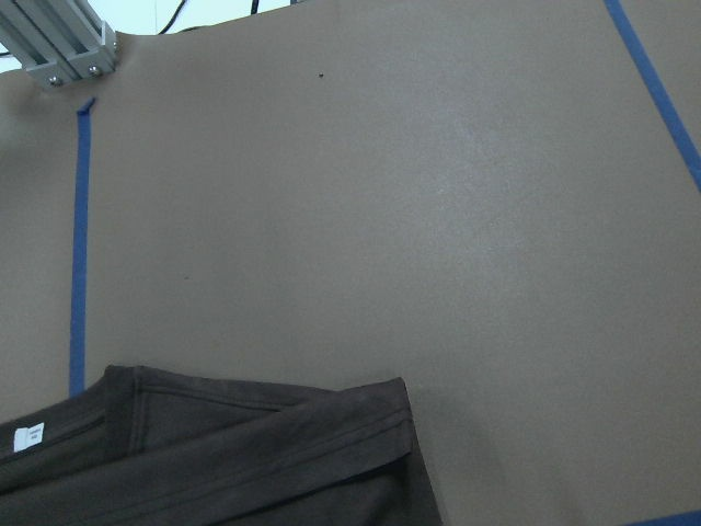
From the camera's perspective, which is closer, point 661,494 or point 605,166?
point 661,494

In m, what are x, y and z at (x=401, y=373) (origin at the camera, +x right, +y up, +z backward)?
(0.028, -0.064, -0.288)

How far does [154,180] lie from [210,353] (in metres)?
0.137

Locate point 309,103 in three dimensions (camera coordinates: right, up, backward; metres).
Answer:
(-0.031, 0.115, -0.369)

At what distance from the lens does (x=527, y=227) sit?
12.23 inches

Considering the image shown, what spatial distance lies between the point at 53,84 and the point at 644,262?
0.441m

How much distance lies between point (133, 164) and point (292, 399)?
211 mm

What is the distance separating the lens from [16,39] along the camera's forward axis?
35.9 cm

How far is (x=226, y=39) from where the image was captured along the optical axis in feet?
1.322

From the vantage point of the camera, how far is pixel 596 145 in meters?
0.325

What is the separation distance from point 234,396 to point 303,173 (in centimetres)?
15.2

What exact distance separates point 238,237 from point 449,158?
150 mm

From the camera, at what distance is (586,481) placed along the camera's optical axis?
10.05 inches

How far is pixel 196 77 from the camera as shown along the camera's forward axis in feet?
1.289

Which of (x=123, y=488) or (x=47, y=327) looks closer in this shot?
(x=123, y=488)

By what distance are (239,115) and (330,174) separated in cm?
8.9

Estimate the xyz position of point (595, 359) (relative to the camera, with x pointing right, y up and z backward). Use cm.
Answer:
(13.3, -5.4, -27.6)

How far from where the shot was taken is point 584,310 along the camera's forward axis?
0.942 ft

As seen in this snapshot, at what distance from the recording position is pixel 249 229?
337 mm

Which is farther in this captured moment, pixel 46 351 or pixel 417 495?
pixel 46 351

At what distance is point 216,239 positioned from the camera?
33.7 centimetres

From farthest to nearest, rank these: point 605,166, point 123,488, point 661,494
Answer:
point 605,166
point 123,488
point 661,494

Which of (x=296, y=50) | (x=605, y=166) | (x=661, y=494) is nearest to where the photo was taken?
(x=661, y=494)
